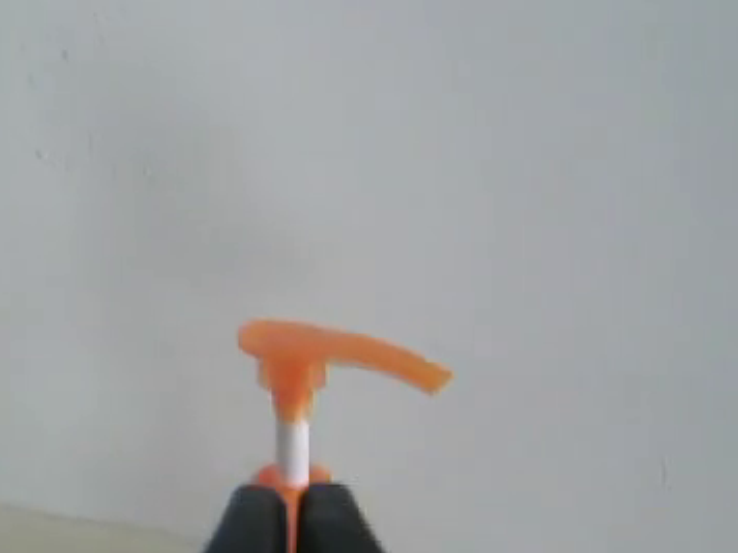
direct distance the spot at pixel [581, 440]–the spot at pixel [625, 63] (inches)	9
the spot at pixel [473, 487] range from camera (inches)	27
depth to the spot at pixel [730, 361] (inches)	24
